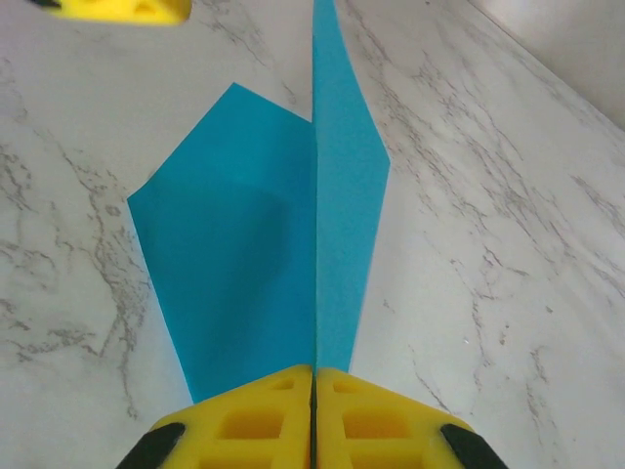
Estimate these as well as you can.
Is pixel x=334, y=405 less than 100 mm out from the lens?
Yes
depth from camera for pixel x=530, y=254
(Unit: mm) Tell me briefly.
218 mm or so.
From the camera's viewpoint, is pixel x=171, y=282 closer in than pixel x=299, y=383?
No
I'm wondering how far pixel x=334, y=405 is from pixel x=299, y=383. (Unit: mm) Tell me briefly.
approx 11 mm
